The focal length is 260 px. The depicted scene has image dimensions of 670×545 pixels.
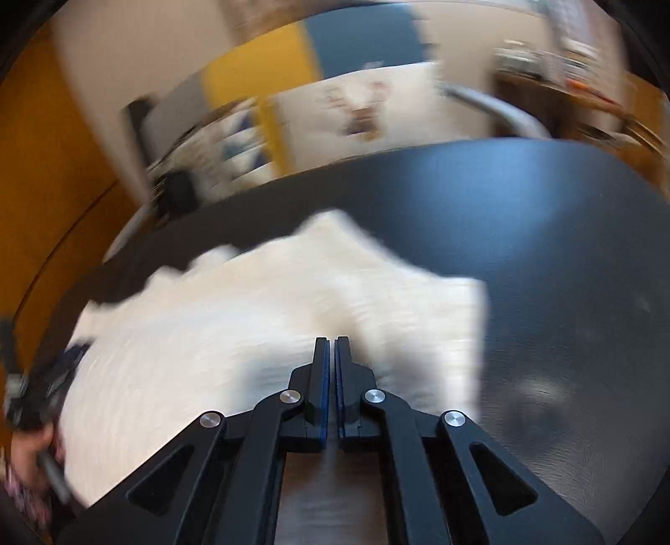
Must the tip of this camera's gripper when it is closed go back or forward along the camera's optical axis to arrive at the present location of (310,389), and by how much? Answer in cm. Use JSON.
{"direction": "back", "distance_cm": 4.6}

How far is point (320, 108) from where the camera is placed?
1.957 feet

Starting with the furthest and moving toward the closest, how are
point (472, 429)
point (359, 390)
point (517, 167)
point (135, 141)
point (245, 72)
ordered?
point (135, 141) → point (245, 72) → point (517, 167) → point (359, 390) → point (472, 429)

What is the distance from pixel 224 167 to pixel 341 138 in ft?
1.223

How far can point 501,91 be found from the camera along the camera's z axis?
0.733 metres

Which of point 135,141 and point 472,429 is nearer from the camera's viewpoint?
point 472,429

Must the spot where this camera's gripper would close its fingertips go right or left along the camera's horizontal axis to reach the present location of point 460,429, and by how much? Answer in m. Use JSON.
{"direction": "right", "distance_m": 0.037}

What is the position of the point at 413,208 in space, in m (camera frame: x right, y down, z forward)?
(0.082, -0.071, 0.239)

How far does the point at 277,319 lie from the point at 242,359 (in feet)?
0.115

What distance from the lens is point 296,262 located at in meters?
0.207

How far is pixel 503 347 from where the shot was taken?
0.131 m

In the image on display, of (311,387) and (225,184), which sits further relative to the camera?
(225,184)

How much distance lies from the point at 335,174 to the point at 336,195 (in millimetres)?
61

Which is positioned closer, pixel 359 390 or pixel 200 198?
pixel 359 390

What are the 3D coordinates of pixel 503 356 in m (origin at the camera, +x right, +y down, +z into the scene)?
(0.106, 0.047, 0.127)

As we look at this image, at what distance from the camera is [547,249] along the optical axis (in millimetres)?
159

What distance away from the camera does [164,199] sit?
0.691 meters

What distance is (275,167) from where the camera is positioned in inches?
30.26

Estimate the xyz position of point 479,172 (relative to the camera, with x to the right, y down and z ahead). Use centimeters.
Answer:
(17.8, -12.7, 25.1)

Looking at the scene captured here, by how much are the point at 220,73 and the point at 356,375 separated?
3.294 feet

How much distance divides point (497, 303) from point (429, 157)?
23.7 centimetres

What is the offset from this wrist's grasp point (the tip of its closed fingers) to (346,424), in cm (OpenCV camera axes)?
(0.4, 0.8, -5.9)

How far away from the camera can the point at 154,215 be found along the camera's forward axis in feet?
2.477

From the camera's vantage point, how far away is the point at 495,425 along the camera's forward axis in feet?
0.339

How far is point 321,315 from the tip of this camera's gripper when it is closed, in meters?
0.031

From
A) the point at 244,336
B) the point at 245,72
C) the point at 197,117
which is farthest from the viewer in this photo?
the point at 197,117

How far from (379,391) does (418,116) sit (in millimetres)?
732
